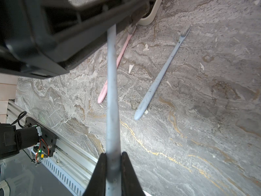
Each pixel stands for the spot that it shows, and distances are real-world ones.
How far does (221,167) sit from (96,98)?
0.867 ft

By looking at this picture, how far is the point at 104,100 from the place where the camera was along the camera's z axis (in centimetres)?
27.2

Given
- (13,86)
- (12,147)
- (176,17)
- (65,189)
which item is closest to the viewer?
(176,17)

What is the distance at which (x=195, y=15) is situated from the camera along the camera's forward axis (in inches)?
8.24

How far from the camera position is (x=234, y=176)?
18.9cm

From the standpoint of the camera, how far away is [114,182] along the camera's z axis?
0.07 meters

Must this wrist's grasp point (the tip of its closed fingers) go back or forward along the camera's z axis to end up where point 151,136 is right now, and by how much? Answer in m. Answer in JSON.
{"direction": "forward", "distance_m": 0.136}

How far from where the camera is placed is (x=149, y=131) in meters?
0.23

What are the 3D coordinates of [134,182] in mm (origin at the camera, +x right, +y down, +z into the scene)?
(2, 42, 60)

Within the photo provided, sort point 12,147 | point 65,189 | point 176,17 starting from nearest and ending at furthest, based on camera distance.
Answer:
point 176,17 < point 12,147 < point 65,189

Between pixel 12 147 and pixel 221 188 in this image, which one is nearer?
pixel 221 188

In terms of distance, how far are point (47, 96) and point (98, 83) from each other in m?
0.23

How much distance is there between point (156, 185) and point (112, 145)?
0.20 m

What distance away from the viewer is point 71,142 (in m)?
0.31

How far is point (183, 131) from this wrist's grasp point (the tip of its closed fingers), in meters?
0.16

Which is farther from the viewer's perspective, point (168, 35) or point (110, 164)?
point (168, 35)

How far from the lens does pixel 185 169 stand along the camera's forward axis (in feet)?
0.69

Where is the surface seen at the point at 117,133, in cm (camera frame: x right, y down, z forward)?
(-1.0, 2.5, 8.1)

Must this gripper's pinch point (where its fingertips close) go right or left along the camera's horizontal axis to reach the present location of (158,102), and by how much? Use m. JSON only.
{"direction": "right", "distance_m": 0.068}

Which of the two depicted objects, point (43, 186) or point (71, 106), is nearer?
point (71, 106)

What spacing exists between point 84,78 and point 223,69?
0.30 meters

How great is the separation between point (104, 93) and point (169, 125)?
157 mm

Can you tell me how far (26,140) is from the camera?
0.30m

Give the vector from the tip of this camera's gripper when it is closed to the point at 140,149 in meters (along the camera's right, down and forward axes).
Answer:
(0.032, 0.053, 0.144)

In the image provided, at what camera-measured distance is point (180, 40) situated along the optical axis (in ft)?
0.69

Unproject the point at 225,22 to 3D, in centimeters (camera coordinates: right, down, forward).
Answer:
(14.7, -11.2, 19.6)

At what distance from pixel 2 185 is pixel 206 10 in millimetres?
968
